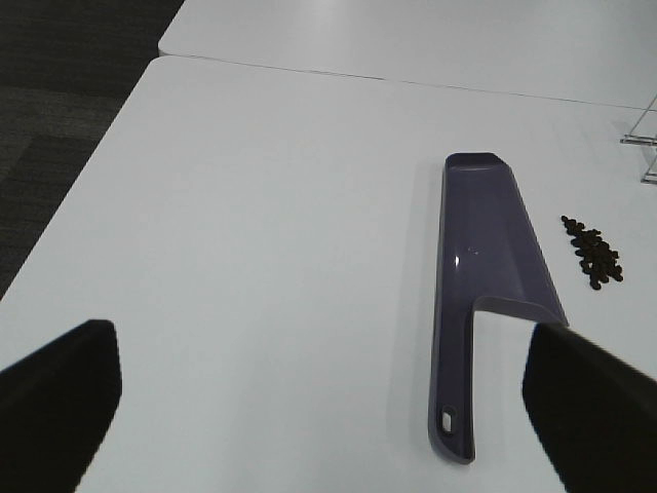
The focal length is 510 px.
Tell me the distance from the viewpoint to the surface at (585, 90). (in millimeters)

676mm

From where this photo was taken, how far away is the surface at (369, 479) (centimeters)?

34.6cm

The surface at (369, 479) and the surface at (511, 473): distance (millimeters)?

100mm

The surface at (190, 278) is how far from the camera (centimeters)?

44.1cm

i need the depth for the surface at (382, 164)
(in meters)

0.555m

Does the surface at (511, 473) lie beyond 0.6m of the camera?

No

